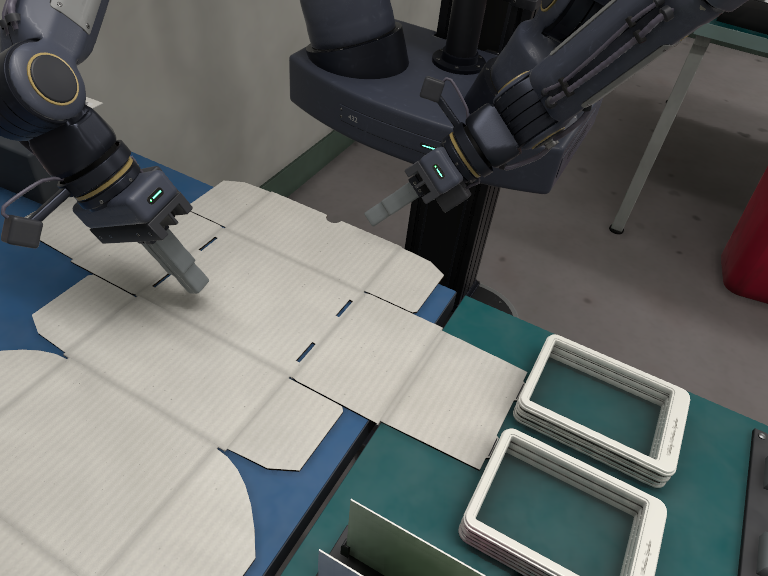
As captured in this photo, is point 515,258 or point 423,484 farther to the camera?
point 515,258

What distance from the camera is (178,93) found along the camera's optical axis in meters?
1.487

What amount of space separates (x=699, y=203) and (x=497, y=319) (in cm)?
203.9

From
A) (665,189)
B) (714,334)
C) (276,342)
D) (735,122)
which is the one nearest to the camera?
(276,342)

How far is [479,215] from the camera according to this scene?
1.266m

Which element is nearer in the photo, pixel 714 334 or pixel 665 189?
pixel 714 334

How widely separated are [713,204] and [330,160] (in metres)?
1.507

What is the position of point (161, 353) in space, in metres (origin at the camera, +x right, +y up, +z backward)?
(-0.223, -0.066, -0.606)

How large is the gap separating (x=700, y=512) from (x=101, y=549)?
505 mm

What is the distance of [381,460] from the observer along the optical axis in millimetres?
546

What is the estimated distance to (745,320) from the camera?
1903 mm

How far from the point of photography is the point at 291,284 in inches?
27.31

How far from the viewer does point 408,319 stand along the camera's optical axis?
671 mm

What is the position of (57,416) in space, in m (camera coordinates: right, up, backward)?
(-0.295, -0.116, -0.545)

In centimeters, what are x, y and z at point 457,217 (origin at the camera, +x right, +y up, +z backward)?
(15.8, 15.1, -129.7)

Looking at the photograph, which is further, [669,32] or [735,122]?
[735,122]

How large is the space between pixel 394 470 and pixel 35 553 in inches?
11.38

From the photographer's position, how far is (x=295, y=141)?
2069 mm

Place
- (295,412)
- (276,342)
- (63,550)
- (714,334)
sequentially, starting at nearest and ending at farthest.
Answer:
(63,550) → (295,412) → (276,342) → (714,334)

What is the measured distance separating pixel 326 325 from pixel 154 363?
0.177 metres

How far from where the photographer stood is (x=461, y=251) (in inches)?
53.22

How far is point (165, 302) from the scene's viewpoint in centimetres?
65.6
